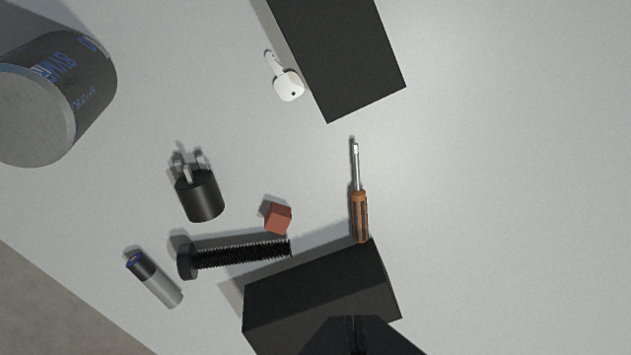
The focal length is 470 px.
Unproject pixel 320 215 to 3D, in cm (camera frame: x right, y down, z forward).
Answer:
(0.6, 4.0, 49.8)

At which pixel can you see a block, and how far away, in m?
(315, 297), 0.473 m

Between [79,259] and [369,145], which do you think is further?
[79,259]

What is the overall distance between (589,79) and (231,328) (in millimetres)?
468

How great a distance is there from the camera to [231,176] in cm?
46.7

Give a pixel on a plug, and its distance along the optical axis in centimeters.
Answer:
(198, 191), 43.1 centimeters

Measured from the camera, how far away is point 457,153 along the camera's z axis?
18.77 inches

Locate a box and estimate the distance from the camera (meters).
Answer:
(339, 52), 0.346 meters

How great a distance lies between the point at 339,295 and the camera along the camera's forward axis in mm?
463

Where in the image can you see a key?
(285, 80)

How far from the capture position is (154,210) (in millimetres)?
478

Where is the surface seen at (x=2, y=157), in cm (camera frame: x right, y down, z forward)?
(-21.3, -1.4, 32.2)

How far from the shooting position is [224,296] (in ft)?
1.77

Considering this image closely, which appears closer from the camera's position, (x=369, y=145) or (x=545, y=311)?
(x=369, y=145)

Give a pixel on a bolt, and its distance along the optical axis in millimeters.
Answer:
(226, 256), 484 millimeters

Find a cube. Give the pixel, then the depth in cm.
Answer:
(277, 218), 47.0 cm

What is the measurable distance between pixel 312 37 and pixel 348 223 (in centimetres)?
22.7

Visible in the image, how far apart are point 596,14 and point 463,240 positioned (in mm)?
256

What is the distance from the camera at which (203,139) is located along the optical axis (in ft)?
1.46

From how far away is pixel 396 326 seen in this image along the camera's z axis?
58.7 centimetres

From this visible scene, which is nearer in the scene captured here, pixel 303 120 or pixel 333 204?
pixel 303 120

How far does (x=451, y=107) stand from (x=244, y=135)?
0.20m

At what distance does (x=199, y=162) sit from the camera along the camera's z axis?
0.45m
